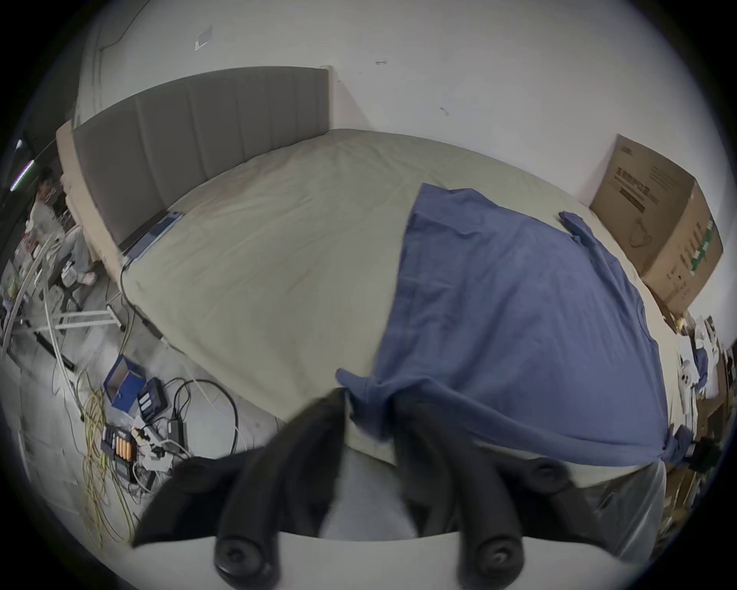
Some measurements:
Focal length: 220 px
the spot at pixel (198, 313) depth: 19.7 cm.
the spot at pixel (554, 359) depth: 17.3 cm.
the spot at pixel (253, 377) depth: 16.3 cm.
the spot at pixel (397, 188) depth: 40.6 cm.
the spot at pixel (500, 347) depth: 18.6 cm.
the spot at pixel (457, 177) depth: 49.7 cm.
